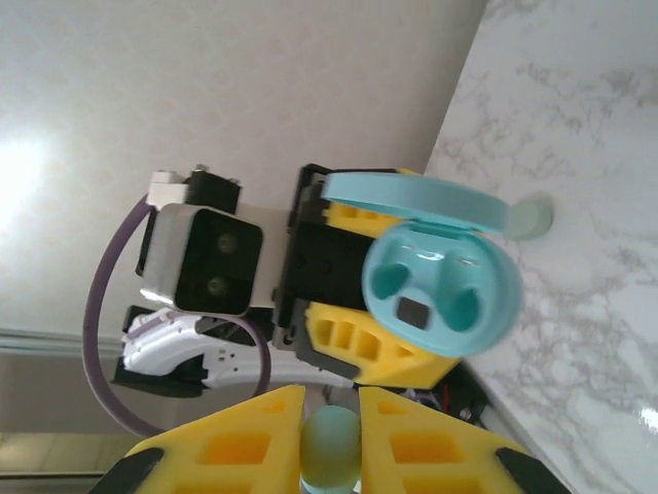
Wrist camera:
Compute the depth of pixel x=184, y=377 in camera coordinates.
50.6 cm
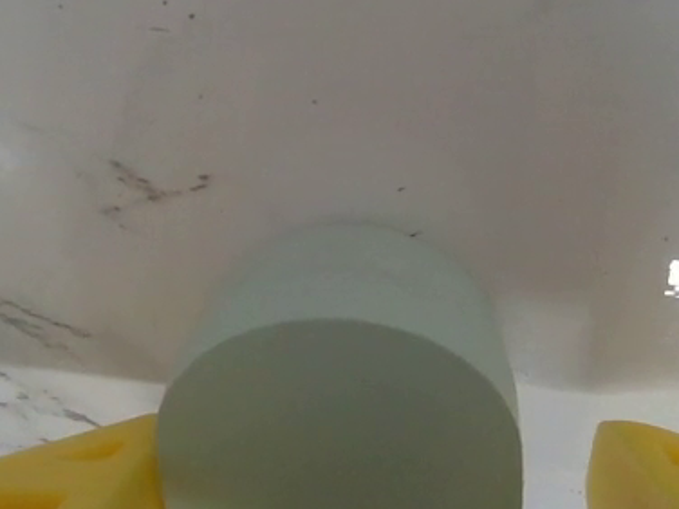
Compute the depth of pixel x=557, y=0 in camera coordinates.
7.1 cm
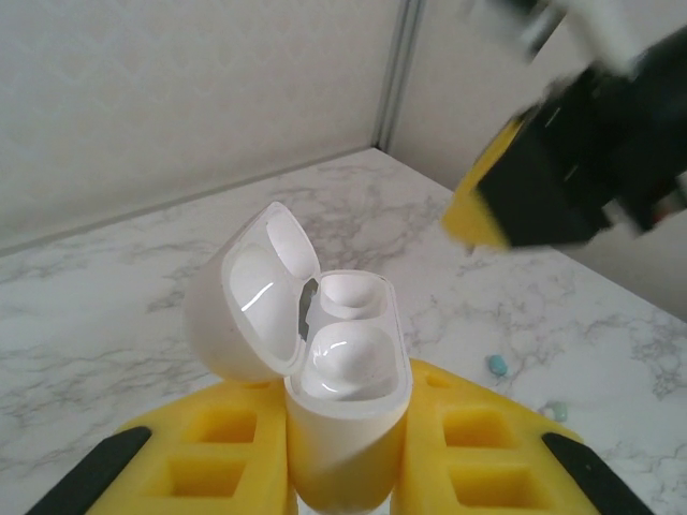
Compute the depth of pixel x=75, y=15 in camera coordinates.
42.9 cm
